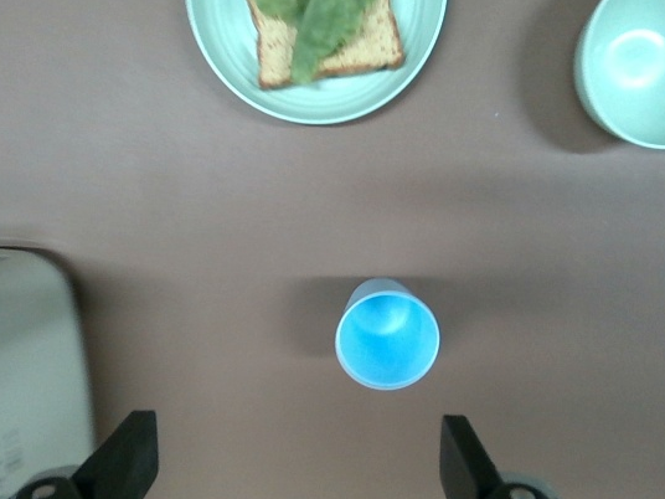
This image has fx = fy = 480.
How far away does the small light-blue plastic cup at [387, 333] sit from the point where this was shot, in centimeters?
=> Approximately 44.1 cm
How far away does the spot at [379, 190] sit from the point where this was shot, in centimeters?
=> Approximately 41.9 cm
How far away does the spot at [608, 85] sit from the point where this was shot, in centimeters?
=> Approximately 38.6 cm
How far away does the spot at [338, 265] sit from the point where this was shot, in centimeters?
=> Approximately 43.3 cm
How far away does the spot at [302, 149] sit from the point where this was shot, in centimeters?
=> Approximately 41.3 cm
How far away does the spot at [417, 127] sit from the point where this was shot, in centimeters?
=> Approximately 40.8 cm
